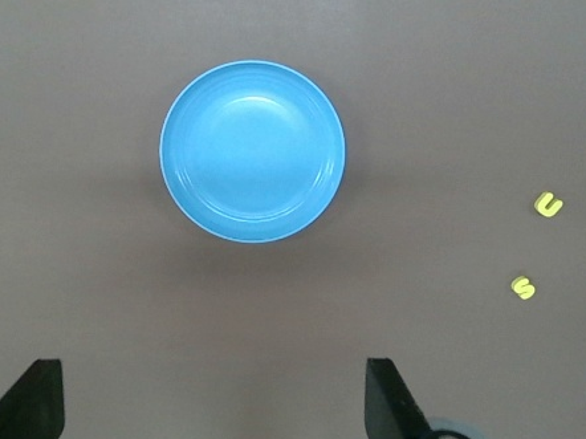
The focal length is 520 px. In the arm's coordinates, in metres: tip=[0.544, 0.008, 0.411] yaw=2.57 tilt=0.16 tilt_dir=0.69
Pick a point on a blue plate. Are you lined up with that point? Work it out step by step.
Blue plate: at (251, 150)
Where the gripper would land: (256, 143)
Offset right in the picture ≈ -0.005 m
Offset up in the picture ≈ -0.008 m
Picture right, in the arm's axes = (cos(yaw), sin(yaw)) = (cos(2.57), sin(2.57)) = (-0.841, 0.541)
Picture up, in the arm's axes = (-sin(yaw), cos(yaw)) = (-0.541, -0.841)
Move = offset right · picture right + offset up · picture up = -0.005 · (-0.841, 0.541) + (-0.008) · (-0.541, -0.841) = (0.009, 0.004) m
Goal = tip + move = (0.544, 0.008) + (0.009, 0.004) = (0.553, 0.012) m
Distance to move = √(0.009² + 0.004²) = 0.010 m
Lined up (within 0.02 m)? 0.010 < 0.02, so yes
